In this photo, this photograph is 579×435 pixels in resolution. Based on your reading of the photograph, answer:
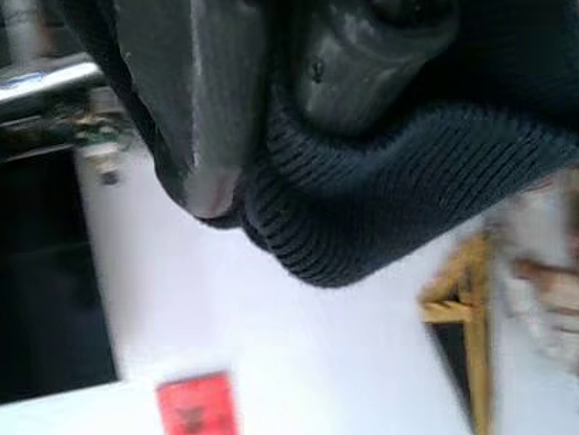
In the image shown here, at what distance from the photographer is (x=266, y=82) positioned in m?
0.065

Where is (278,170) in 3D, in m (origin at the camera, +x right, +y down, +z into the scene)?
(-0.001, -0.006, 0.071)

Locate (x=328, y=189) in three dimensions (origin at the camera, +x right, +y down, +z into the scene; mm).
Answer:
(5, -3, 72)

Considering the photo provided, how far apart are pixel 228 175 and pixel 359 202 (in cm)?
1.7

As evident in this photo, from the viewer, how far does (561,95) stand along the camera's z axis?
76 millimetres

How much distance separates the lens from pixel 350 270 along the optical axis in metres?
0.083

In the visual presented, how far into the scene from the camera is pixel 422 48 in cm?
6.1

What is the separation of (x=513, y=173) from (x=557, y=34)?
0.060 feet

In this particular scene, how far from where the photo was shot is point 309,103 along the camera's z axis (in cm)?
6.6

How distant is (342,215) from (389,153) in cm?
1.1

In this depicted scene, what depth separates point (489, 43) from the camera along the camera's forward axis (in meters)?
0.075

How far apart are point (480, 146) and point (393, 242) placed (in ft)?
0.058

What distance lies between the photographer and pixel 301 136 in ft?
0.221

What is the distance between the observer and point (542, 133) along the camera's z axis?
0.242 ft

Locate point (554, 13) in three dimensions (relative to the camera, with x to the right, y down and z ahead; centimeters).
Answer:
(3.3, -2.6, 7.6)

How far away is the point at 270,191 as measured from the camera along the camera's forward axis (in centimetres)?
7.2
